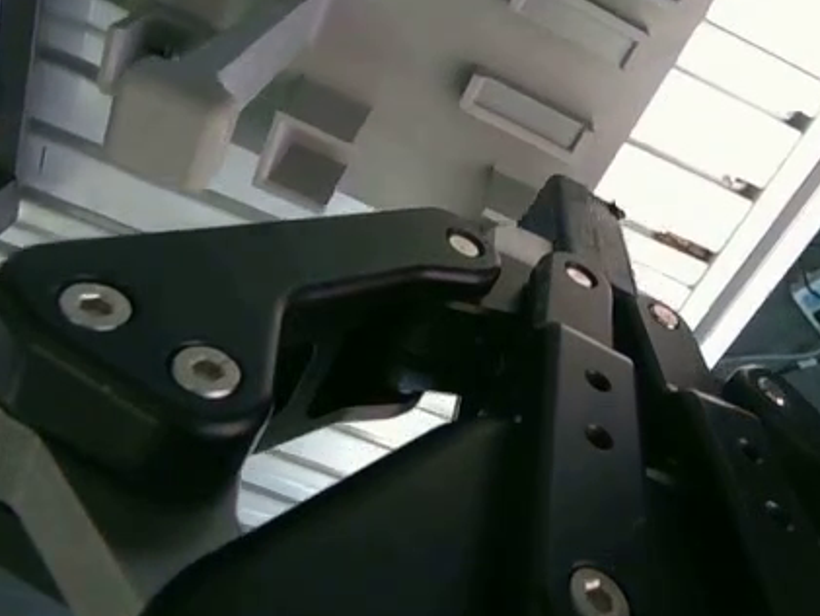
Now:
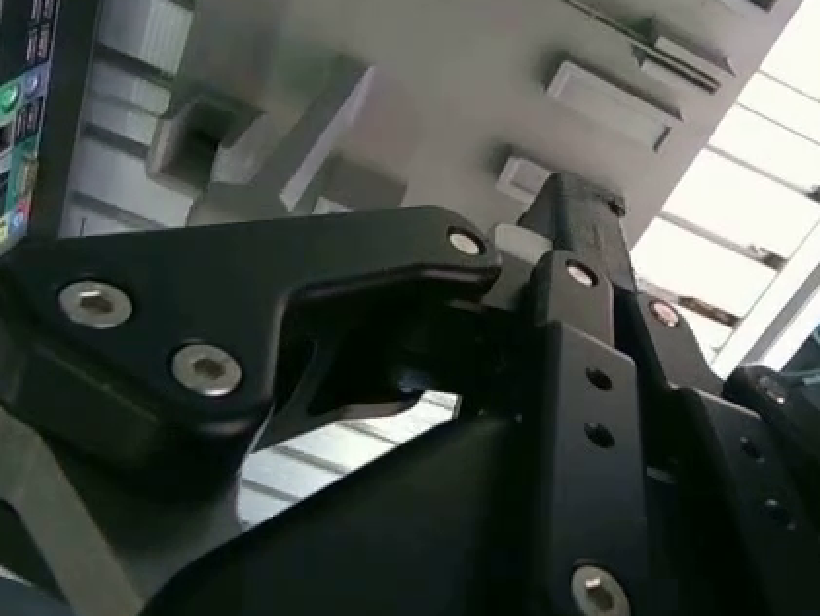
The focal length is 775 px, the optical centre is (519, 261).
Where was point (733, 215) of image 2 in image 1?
[705, 141]
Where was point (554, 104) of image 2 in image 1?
[517, 17]
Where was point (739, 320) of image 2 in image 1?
[713, 255]
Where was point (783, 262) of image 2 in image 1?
[758, 192]
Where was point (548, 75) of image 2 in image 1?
out of view
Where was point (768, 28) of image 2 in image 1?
out of view
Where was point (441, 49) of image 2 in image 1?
out of view
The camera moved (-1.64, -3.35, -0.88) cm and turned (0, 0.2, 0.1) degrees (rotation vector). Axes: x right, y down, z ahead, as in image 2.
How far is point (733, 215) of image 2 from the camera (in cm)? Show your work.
In image 1: (705, 141)
Lens distortion: small
Corrected for the turn = (705, 141) rotated by (0, -0.2, -0.1) degrees = (702, 141)
Shift in y = 141 - 215 = -74 px
Pixels from centre = 141 - 261 = -120 px
Depth = (focal length * move down - pixels from centre * move ahead) / shift = (775 * (-3.35) - (-120) * (-0.88)) / (-74) = (-2596.25 - 105.6) / (-74) = -2701.85 / (-74) = 36.5 cm
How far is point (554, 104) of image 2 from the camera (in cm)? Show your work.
In image 1: (517, 17)
Lens distortion: small
Corrected for the turn = (517, 17) rotated by (0, -0.2, -0.1) degrees = (514, 17)
Shift in y = 17 - 104 = -87 px
Pixels from centre = 17 - 261 = -244 px
Depth = (focal length * move down - pixels from centre * move ahead) / shift = (775 * (-3.35) - (-244) * (-0.88)) / (-87) = (-2596.25 - 214.72) / (-87) = -2810.97 / (-87) = 32.3 cm
